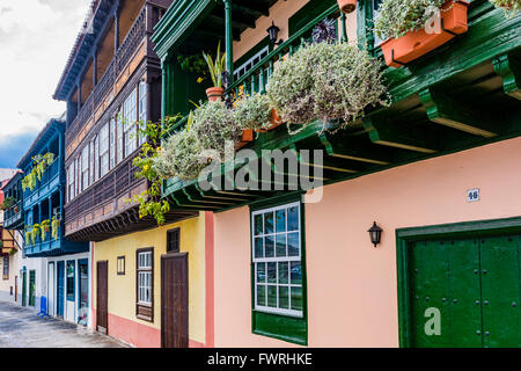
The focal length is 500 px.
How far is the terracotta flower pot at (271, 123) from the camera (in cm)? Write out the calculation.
Endpoints: (276, 109), (257, 132)
Real size ≈ 33.1 cm
Apparent size = √((276 − 257)² + (132 − 109)²) = 30 px
Depth = focal length × real size / apparent size = 500 × 33.1 / 30 = 551.7 cm
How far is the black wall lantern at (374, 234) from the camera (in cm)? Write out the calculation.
Endpoints: (375, 221), (375, 247)
Real size ≈ 29.9 cm
Apparent size = 247 − 221 = 26 px
Depth = focal length × real size / apparent size = 500 × 29.9 / 26 = 575.0 cm
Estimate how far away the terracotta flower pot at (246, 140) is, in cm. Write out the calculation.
Endpoints: (248, 129), (239, 148)
Real size ≈ 26.4 cm
Apparent size = √((248 − 239)² + (148 − 129)²) = 21 px
Depth = focal length × real size / apparent size = 500 × 26.4 / 21 = 628.6 cm
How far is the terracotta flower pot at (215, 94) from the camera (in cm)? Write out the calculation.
Endpoints: (205, 92), (223, 92)
Real size ≈ 24.3 cm
Apparent size = 223 − 205 = 18 px
Depth = focal length × real size / apparent size = 500 × 24.3 / 18 = 675.0 cm
